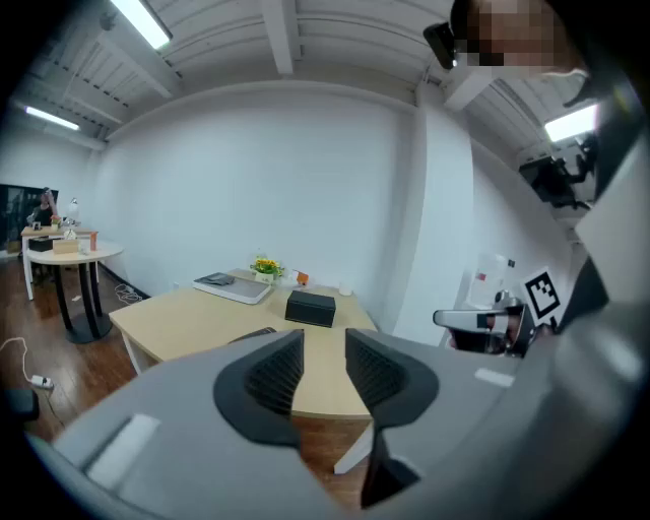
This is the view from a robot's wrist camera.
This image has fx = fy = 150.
Q: For the point at <384, 302> and the point at <441, 189>, whose distance to the camera is larger?
A: The point at <384, 302>.
Q: How far from the camera would you say the point at <303, 168> is?
A: ~1.117 m.
Q: distance from camera to the point at <398, 130>?
A: ~1.099 m.
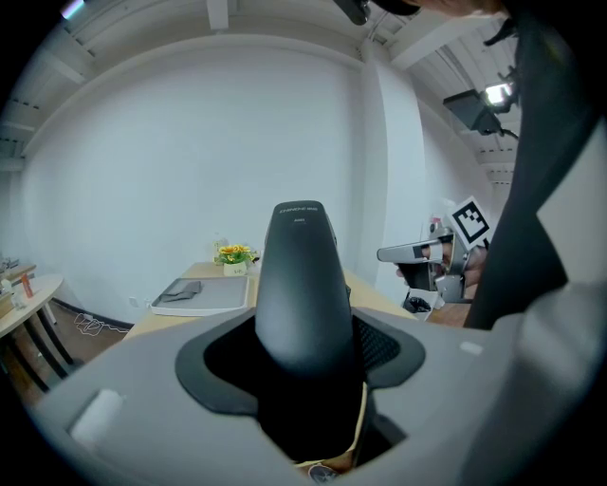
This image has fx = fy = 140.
Q: For the point at <394, 278> and the point at <236, 173>, whose distance to the camera is larger?
A: The point at <394, 278>.
Q: How far from the camera would you say the point at <387, 214> is?
A: ~0.954 m.
Q: distance from camera to the point at <213, 309>?
A: ~0.426 m.
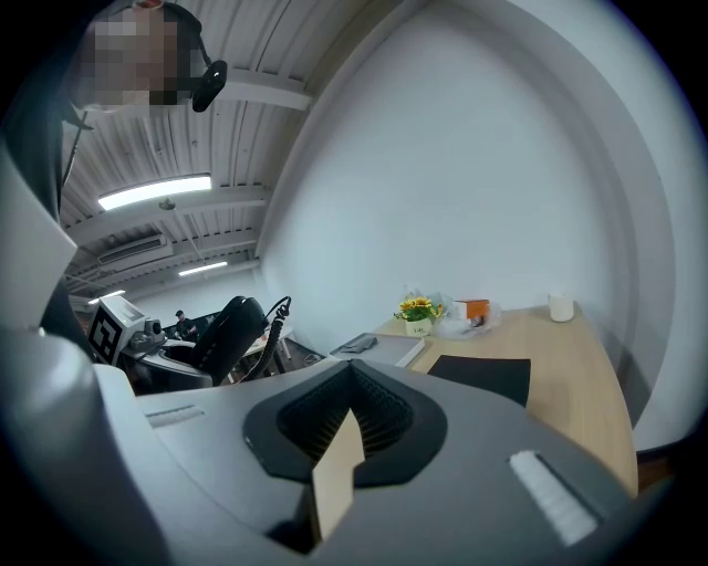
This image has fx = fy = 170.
Q: For the point at <248, 241> and the point at <289, 242>, whose distance to the camera is larger?
A: The point at <248, 241>.
Q: How far from the camera would you say the point at <481, 216> is?
A: ~0.591 m.
Q: distance from camera to the point at <354, 307>?
A: ~1.417 m.
